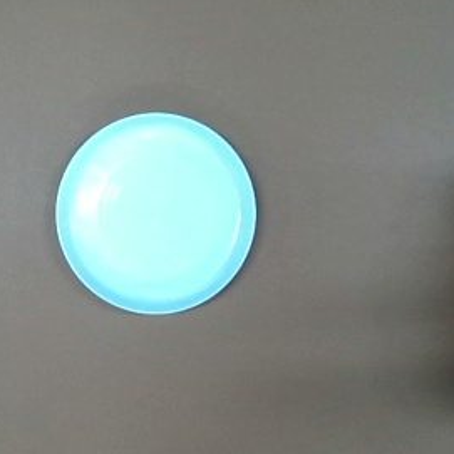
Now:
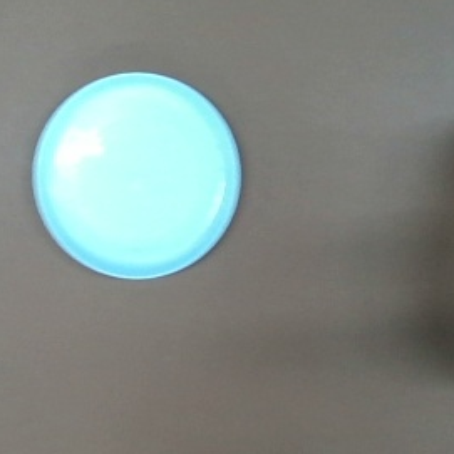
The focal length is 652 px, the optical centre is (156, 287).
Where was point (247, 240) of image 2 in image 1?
[264, 276]
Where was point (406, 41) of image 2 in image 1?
[419, 81]
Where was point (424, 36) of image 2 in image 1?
[437, 77]
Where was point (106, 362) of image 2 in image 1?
[124, 398]
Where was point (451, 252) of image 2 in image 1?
out of view
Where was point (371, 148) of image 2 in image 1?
[387, 185]
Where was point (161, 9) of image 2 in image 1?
[180, 53]
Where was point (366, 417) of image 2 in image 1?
out of view
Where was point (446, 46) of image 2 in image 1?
out of view
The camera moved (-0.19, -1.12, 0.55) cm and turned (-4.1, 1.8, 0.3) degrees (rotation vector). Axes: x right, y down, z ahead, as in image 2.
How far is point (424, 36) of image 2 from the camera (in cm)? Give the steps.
Same point in image 1: (437, 77)
Lens distortion: small
With the camera's turn undone = (437, 77) rotated by (4.1, -1.8, -0.3) degrees = (419, 26)
Shift in y = 26 - 36 = -10 px
Pixels from centre = 26 - 287 = -261 px
Depth = (focal length * move down - pixels from centre * move ahead) / shift = (652 * (-1.12) - (-261) * 0.55) / (-10) = (-730.24 - (-143.55)) / (-10) = -586.69 / (-10) = 58.7 cm
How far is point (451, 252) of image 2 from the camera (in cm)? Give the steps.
Same point in image 1: out of view, so can't triangulate
Depth: about 61.6 cm
